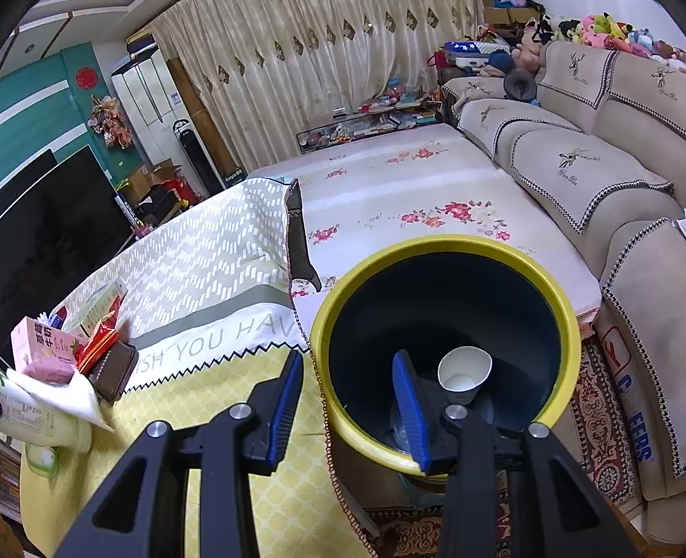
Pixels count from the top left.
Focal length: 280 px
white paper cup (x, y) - x=465, y=374
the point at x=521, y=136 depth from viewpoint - 94.6 cm.
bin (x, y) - x=350, y=428
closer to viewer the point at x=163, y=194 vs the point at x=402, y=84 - The point at x=163, y=194.
